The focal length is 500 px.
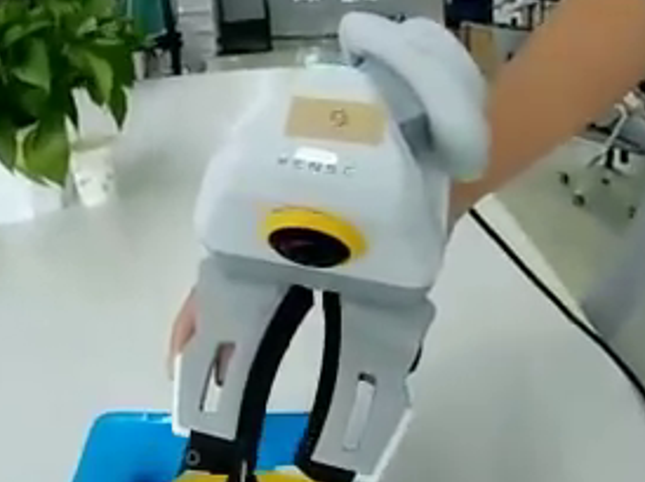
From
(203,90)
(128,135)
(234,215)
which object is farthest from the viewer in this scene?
(203,90)

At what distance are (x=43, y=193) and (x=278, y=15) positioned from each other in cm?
558.8

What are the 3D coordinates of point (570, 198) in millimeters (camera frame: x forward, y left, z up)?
(2661, -1470, 250)

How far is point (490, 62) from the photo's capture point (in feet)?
15.55

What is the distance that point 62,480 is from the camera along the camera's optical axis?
0.24m

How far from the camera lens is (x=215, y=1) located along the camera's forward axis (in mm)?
5349

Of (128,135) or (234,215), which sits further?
(128,135)

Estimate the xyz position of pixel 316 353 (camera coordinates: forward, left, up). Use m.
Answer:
(0.361, 0.003, -0.083)

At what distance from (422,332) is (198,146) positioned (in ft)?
2.43

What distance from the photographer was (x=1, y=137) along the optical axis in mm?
446

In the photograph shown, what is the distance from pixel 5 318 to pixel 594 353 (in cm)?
51.0

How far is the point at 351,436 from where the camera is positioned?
158mm

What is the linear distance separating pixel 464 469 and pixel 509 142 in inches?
7.40

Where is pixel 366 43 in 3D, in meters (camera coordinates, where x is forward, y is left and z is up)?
(0.144, -0.015, 0.060)

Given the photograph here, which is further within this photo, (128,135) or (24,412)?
(128,135)

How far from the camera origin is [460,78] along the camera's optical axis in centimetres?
13.8

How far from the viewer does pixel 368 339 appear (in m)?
0.17

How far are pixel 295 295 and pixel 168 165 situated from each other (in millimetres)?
634

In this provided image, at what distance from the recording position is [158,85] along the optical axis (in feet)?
5.01

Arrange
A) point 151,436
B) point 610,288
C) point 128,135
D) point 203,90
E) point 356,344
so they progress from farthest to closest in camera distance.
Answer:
point 203,90
point 128,135
point 610,288
point 151,436
point 356,344

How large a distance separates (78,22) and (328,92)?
501 millimetres

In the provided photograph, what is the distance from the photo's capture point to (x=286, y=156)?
0.411 ft

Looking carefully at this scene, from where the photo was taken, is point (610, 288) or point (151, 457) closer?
point (151, 457)
